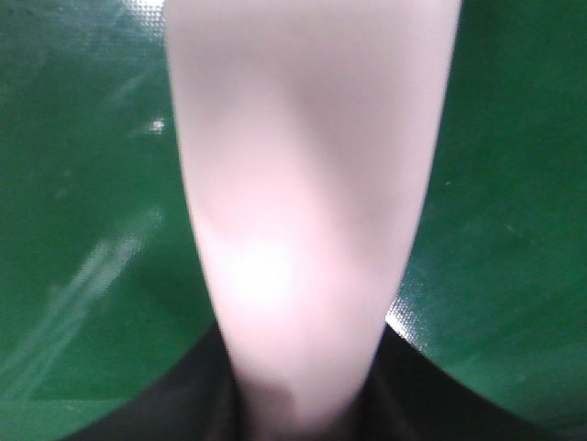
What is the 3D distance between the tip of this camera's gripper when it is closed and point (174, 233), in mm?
50

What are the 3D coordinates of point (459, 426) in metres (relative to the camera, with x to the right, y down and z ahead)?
(0.021, 0.029, 0.060)

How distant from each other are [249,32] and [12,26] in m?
0.088

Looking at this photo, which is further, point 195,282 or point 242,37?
point 195,282

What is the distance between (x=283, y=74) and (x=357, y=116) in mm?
13

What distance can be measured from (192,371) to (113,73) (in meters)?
0.084

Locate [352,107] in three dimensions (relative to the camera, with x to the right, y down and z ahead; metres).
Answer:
(0.009, -0.015, 0.067)

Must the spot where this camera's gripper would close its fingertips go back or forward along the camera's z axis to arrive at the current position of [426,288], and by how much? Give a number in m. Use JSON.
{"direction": "forward", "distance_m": 0.035}

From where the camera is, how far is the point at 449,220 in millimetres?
144

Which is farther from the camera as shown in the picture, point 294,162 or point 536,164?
point 536,164

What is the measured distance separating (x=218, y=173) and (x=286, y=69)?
2.1cm

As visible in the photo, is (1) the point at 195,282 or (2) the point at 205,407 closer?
(2) the point at 205,407

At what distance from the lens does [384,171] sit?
0.073 meters

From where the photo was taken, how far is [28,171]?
0.135m

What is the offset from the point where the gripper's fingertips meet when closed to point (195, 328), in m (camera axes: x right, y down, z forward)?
(-0.035, 0.014, 0.042)

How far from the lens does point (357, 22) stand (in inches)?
2.45

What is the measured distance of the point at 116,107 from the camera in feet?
0.416

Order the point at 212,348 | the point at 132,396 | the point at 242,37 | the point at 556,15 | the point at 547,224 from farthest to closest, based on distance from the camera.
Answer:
the point at 132,396, the point at 547,224, the point at 556,15, the point at 212,348, the point at 242,37

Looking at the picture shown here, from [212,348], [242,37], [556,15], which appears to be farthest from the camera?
[556,15]

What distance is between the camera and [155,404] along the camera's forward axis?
0.220 ft

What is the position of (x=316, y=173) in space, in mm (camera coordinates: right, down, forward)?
(3, -5, 70)

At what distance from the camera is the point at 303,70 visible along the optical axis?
6.3 centimetres

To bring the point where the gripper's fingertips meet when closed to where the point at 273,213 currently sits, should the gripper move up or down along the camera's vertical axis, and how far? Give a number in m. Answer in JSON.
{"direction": "up", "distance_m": 0.029}

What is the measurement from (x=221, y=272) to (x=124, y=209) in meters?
0.072

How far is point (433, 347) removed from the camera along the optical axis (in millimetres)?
167

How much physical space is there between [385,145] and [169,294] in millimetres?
109

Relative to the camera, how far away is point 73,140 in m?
0.131
